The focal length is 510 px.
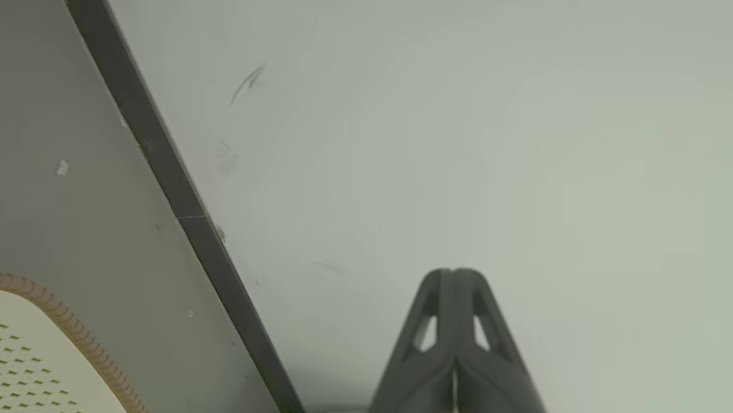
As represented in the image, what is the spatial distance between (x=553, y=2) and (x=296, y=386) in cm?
68.2

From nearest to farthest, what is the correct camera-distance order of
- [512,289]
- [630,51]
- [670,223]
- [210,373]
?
[630,51] → [670,223] → [512,289] → [210,373]

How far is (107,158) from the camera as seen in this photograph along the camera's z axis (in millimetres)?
624

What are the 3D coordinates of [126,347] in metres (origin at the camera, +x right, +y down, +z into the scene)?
(-0.266, 0.160, 0.623)

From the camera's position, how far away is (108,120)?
0.628 meters

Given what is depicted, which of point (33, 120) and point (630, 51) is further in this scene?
point (33, 120)

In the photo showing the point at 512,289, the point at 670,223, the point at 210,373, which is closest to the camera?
the point at 670,223

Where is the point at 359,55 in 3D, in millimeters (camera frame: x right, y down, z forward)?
(-7, -156, 544)

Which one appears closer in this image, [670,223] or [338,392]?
[670,223]

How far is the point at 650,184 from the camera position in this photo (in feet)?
1.731

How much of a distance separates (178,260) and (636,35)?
605 millimetres

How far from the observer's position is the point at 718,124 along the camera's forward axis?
1.555 feet

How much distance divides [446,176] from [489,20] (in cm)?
18.1

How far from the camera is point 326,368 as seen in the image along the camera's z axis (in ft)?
2.661

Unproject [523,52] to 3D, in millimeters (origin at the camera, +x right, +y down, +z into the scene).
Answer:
(156, -154, 496)

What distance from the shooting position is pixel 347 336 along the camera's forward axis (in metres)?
0.766

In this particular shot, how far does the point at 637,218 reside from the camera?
55.3 centimetres

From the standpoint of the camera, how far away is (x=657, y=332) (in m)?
0.626

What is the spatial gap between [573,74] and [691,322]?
37.5cm

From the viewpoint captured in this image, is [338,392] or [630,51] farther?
[338,392]

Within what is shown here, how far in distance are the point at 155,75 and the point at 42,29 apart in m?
0.108

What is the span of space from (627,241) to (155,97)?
57.4 centimetres

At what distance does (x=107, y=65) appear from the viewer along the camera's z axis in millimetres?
617
